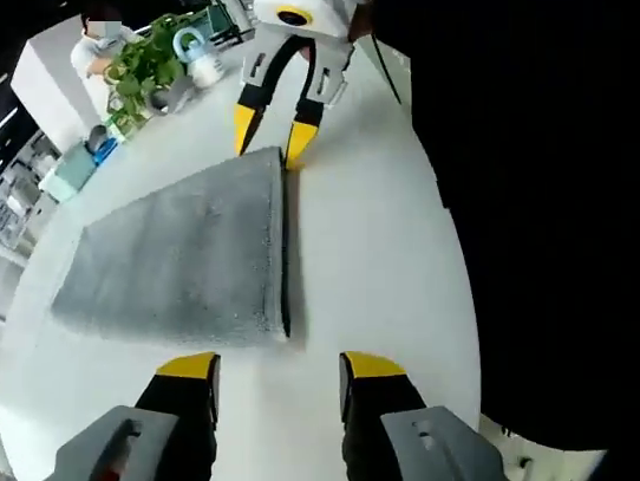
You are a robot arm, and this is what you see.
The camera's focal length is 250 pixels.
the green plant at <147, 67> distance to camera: 436 mm
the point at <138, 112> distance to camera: 519 mm
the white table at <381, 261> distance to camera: 153 mm
